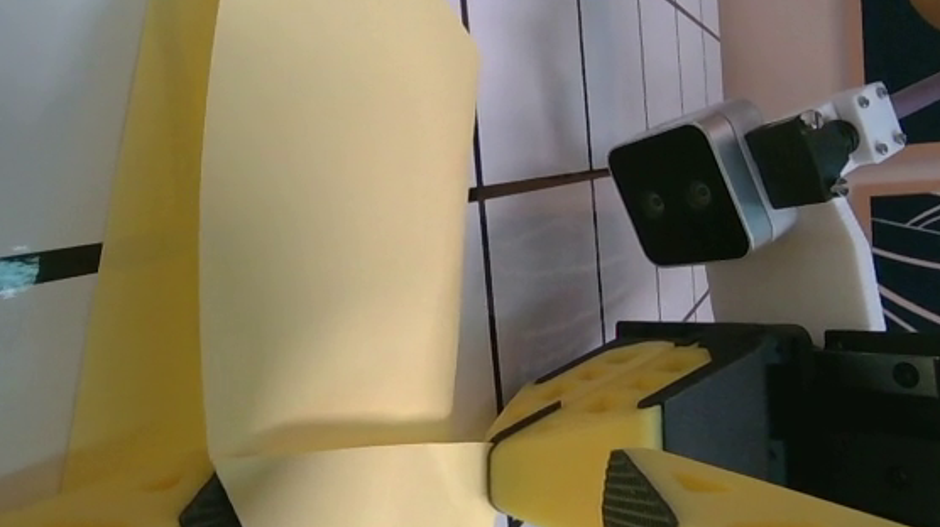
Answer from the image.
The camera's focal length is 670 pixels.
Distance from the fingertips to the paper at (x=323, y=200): 5.3 cm.
